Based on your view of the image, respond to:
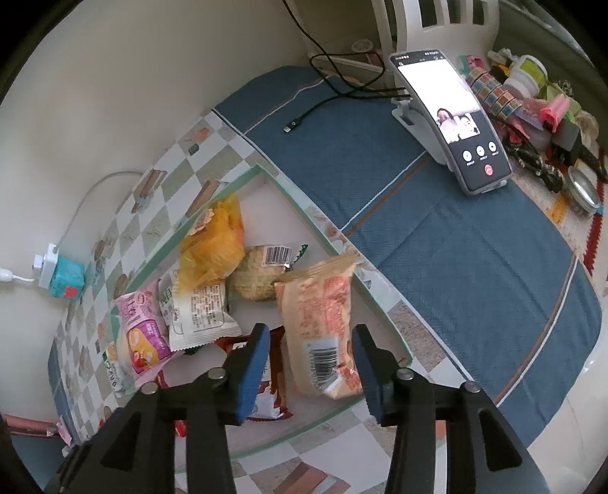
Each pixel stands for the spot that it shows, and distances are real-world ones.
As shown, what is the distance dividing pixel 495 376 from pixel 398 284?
124 mm

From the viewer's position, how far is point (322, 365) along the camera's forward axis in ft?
0.44

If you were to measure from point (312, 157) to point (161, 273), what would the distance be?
0.763ft

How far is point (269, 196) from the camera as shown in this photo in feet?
0.78

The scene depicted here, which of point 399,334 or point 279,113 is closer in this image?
point 399,334

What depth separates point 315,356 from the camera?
13.6 cm

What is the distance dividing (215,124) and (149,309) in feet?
1.05

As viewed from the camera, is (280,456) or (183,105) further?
(183,105)

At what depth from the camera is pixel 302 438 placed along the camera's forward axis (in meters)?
0.16

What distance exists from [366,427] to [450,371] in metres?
0.08

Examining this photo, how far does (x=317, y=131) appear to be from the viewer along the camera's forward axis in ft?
0.84

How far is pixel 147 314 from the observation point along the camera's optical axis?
0.19m

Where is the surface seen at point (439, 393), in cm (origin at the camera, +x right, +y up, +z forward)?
(4.6, -4.4, 6.4)

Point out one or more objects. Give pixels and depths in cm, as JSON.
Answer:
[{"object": "blue cloth", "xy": [475, 266], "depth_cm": 16.5}, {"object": "long orange packet", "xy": [323, 327], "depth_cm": 13.8}, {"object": "stand", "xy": [421, 134], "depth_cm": 21.2}]

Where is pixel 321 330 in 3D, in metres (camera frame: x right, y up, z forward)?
(0.008, -0.038, 0.138)

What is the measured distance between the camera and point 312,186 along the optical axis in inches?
9.17

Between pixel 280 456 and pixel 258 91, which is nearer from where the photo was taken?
pixel 280 456

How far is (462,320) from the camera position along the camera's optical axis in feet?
0.52
